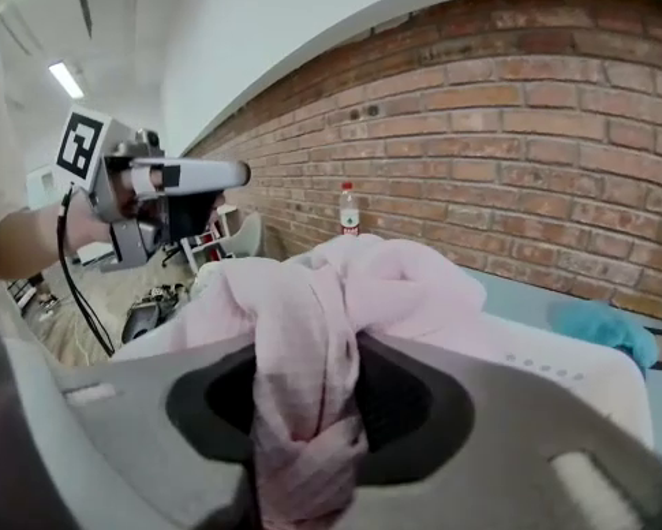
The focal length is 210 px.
Question: which one closer to camera, the point at [406, 127] or the point at [141, 172]?
a. the point at [406, 127] b. the point at [141, 172]
Answer: b.

Question: Does the point at [198, 145] or the point at [396, 228] sit farther from the camera?
a. the point at [198, 145] b. the point at [396, 228]
Answer: a.

Question: Depth to the point at [490, 130], please.
a. 34.4 centimeters b. 59.8 centimeters c. 19.8 centimeters d. 104.0 centimeters
Answer: a.

Question: Work out which of the point at [336, 185] and the point at [470, 241] is closer to the camera.
a. the point at [336, 185] b. the point at [470, 241]
Answer: b.

